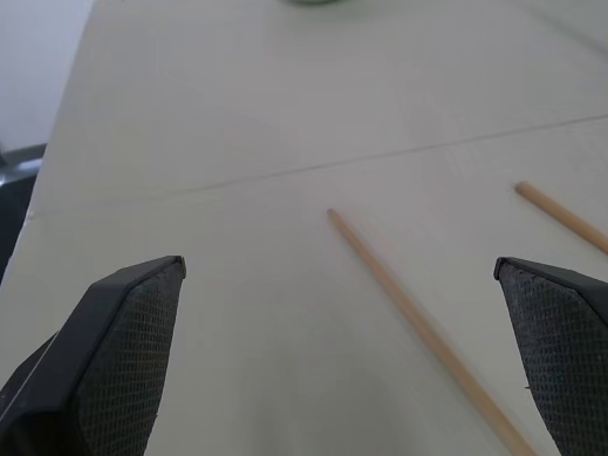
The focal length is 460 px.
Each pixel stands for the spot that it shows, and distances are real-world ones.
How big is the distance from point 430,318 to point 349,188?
12.1 centimetres

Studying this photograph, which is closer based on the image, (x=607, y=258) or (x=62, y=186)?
(x=607, y=258)

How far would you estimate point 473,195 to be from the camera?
0.319 meters

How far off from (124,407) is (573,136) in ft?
1.234

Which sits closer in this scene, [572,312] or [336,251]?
[572,312]

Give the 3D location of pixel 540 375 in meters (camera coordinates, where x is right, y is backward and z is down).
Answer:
(0.044, -0.085, 0.028)

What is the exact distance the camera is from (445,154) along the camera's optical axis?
35.3 centimetres

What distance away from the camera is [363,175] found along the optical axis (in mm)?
345

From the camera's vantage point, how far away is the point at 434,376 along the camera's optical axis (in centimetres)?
22.6

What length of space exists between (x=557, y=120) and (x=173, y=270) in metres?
0.364

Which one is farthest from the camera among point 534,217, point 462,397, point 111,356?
point 534,217

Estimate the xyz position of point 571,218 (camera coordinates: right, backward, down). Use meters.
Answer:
(0.165, -0.285, -0.006)

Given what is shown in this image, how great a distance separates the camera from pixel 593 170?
1.058 feet

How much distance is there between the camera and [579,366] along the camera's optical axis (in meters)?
0.073

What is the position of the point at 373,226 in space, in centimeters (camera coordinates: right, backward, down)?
(4.5, -30.6, -0.1)

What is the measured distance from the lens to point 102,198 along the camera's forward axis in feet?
1.187

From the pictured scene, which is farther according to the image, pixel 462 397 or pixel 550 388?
pixel 462 397

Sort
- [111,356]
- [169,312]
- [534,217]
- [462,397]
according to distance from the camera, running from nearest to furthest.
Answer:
[111,356], [169,312], [462,397], [534,217]

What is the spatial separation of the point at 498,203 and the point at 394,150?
3.56 inches

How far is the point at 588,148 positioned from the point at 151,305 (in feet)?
1.170

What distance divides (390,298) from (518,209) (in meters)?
0.115

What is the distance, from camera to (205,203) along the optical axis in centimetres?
34.2

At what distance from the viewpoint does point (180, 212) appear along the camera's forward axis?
33.8 cm
